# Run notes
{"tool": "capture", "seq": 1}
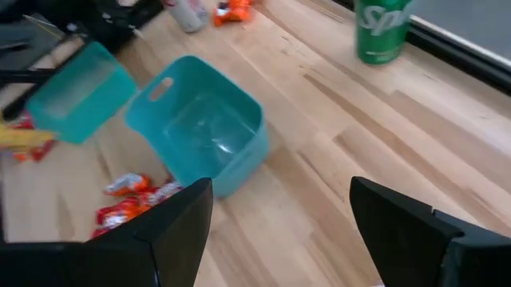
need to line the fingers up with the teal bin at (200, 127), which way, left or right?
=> left
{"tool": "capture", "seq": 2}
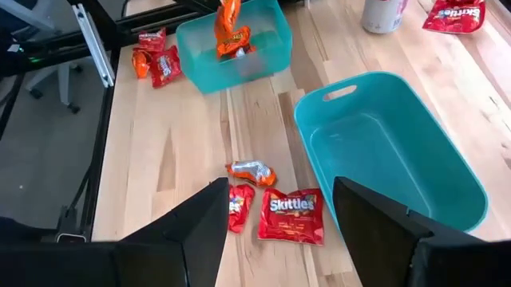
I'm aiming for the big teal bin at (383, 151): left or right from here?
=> right
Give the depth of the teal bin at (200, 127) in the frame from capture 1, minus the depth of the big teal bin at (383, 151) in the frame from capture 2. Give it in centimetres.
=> 6.9
